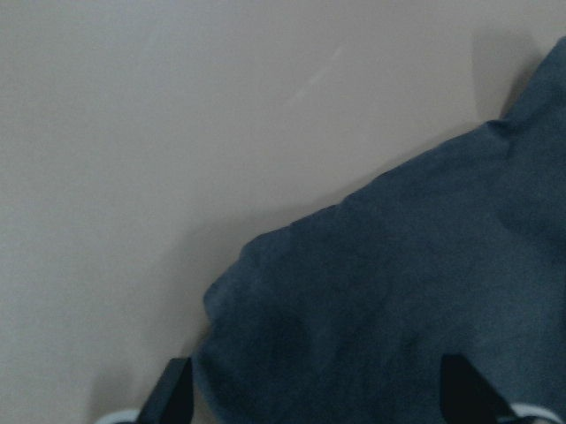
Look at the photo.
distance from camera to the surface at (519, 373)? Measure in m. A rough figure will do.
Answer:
The distance between the lens and the surface at (519, 373) is 0.21 meters.
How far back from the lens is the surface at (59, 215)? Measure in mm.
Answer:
The camera is separated from the surface at (59, 215) by 156 millimeters.
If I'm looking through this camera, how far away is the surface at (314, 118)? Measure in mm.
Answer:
From the viewpoint of this photo, the surface at (314, 118) is 209 millimeters away.
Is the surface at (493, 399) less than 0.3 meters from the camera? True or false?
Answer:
True
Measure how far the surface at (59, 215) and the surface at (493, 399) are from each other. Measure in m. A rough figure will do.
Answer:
In the real scene, the surface at (59, 215) and the surface at (493, 399) are separated by 0.16 meters, point to point.
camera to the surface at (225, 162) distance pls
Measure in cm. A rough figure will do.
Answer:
The estimated depth of the surface at (225, 162) from the camera is 19 centimeters.
